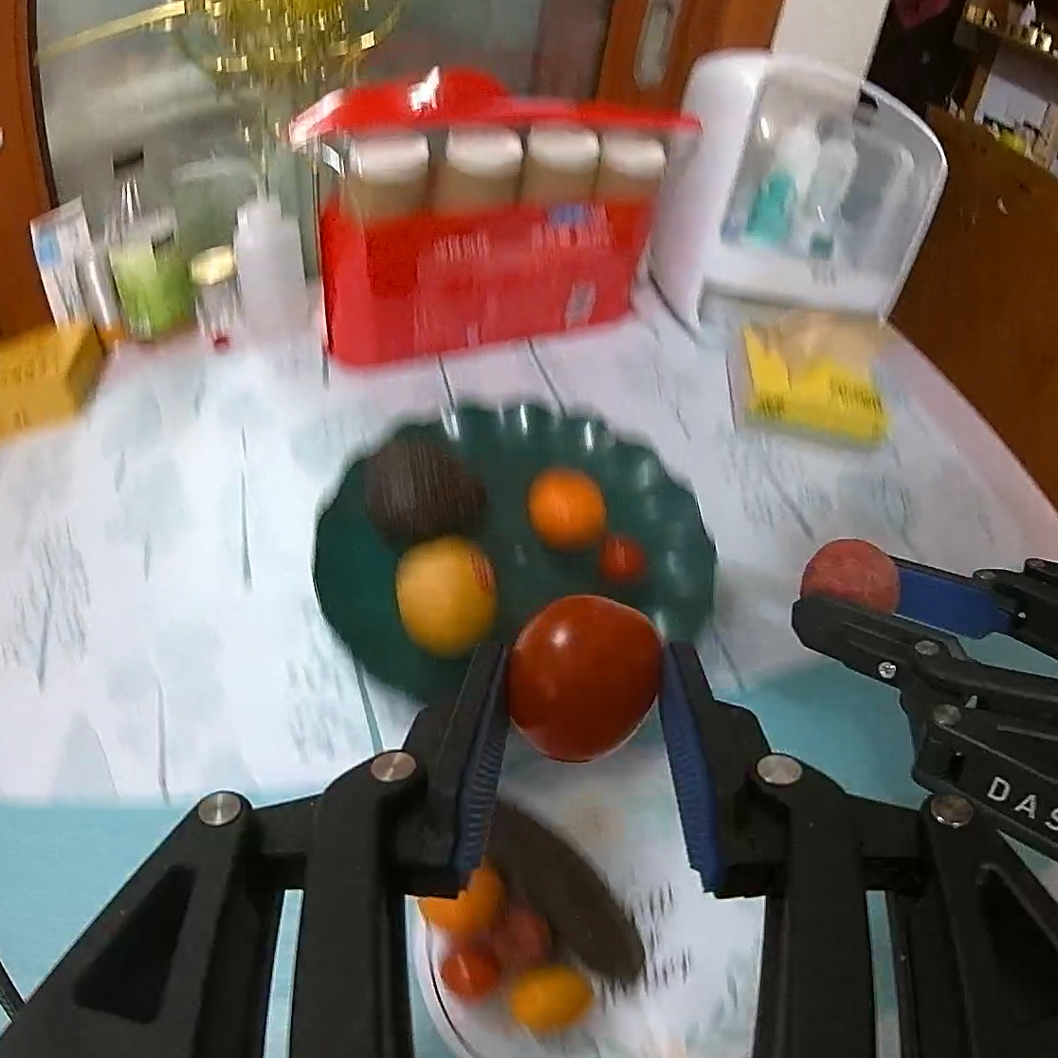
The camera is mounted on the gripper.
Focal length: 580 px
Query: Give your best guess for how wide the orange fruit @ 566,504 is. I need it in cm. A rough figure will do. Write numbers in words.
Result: four centimetres
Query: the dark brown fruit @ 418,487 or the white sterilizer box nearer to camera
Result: the dark brown fruit
